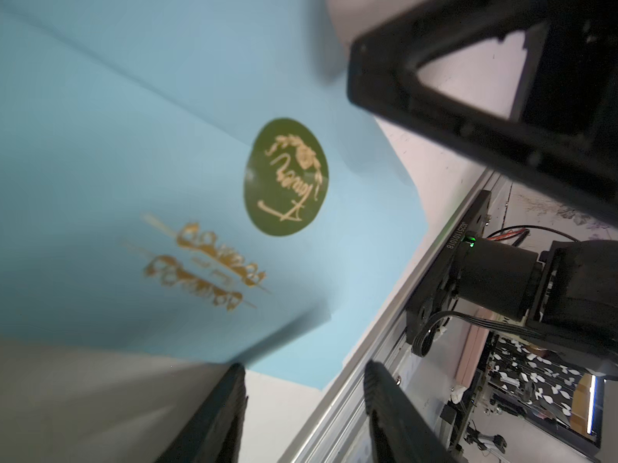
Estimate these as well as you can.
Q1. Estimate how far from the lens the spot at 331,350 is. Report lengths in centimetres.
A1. 13.9 centimetres.

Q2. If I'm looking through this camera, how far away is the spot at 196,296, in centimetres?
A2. 7.3 centimetres.

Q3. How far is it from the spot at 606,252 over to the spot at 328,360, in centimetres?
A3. 24.3 centimetres.

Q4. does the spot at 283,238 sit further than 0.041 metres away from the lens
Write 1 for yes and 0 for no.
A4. 1

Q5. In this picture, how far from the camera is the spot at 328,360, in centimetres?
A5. 13.9 centimetres.

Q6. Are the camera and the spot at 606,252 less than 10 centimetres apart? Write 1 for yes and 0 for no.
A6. 0

